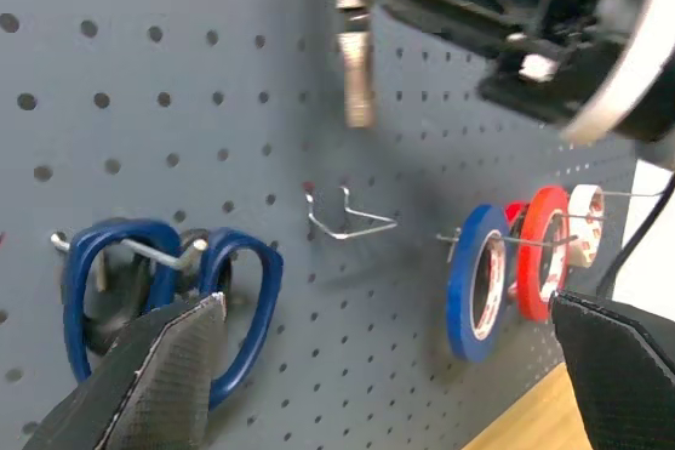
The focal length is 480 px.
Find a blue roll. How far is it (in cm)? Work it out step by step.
Location: (472, 337)
Edges: (472, 360), (481, 205)
Size in pixels = sqrt((481 - 472)**2 + (360 - 205)**2) = 155 px
True size ~ 10.9 cm
Distance from the camera = focal length * true size / size in pixels = 480 * 10.9 / 155 = 33.8 cm
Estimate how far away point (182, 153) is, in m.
0.200
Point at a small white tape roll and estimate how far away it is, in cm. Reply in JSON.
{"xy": [588, 204], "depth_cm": 46.9}
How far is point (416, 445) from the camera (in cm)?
38.6
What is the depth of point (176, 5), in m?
0.183
